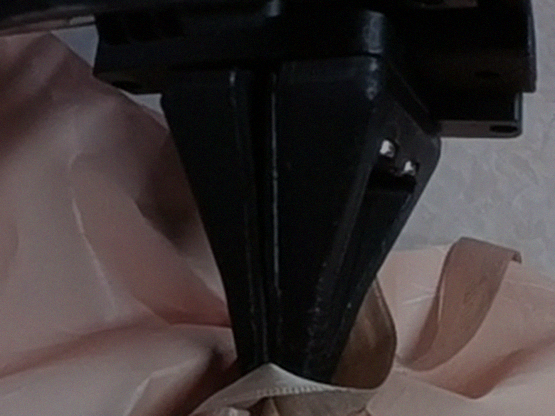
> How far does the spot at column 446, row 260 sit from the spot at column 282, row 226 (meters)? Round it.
Around 0.10 m
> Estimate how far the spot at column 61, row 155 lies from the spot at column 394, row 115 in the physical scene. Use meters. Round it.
Around 0.08 m
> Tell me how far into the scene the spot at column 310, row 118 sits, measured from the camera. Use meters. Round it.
Around 0.11 m
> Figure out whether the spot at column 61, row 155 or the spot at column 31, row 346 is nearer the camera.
The spot at column 31, row 346
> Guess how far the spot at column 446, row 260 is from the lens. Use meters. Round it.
Around 0.20 m
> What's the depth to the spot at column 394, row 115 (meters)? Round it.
Around 0.12 m
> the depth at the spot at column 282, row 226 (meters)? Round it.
Around 0.12 m
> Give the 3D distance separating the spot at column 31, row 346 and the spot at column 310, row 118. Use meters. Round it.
Around 0.07 m
